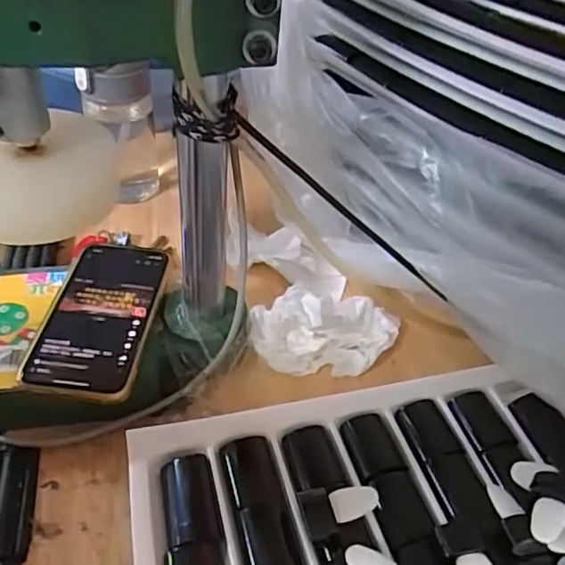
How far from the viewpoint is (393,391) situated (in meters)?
0.45

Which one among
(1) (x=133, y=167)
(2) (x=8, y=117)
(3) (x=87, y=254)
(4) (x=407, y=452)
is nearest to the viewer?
(2) (x=8, y=117)

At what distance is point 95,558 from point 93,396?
0.10 meters

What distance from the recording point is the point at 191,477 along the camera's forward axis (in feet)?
1.29

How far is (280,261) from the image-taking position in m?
0.55

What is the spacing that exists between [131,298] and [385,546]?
0.25 metres

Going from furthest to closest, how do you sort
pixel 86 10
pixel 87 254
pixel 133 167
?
pixel 133 167
pixel 87 254
pixel 86 10

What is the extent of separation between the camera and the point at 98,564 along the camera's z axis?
36.4cm

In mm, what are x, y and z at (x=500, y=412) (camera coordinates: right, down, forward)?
(167, 100, 455)

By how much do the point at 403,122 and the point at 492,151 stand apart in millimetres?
82

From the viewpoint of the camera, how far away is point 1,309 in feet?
1.48

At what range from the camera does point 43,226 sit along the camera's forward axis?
0.33 metres

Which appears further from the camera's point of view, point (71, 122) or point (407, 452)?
point (407, 452)

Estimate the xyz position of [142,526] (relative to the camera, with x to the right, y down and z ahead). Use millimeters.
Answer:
(-89, 155, 376)

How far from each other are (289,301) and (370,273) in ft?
0.33

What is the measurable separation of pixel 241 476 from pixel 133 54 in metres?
0.27

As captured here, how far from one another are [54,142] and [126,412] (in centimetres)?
19.5

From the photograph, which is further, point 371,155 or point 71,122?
point 371,155

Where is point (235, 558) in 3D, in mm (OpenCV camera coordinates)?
(-28, 166, 357)

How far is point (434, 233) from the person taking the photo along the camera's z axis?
469 mm

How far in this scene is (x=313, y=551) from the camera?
1.166 feet

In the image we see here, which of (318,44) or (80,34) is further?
(318,44)

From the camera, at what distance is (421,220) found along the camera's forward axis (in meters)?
0.48
